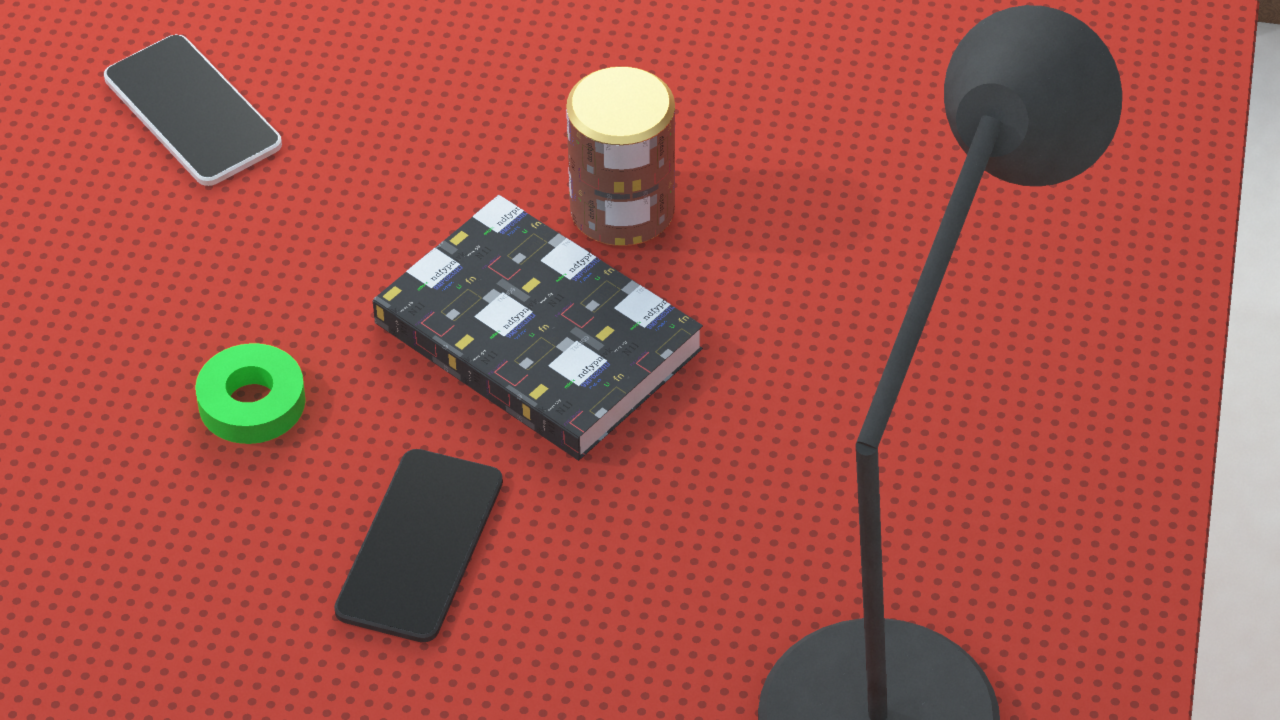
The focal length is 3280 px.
Compute the depth of the phone @ [419, 545] in camera coordinates. I need it in m. Roughly is fine.
Approx. 2.1 m

distance camera the book @ [538, 326]
I need it in m. Roughly is fine.
Approx. 2.2 m

Is the can @ [621, 155] more than 1.1 m from where the picture was taken? Answer yes or no.
Yes

Determine whether the point at [29, 664] is positioned at a distance of less than 1 m from the camera. Answer yes or no.
No

Give me the range from the camera to the point at [1124, 694]. I need it in m. Roughly is fine.
Approx. 2.0 m

Let me know the depth of the point at [1064, 79]. I need it in m. Roughly is fine.
Approx. 1.8 m

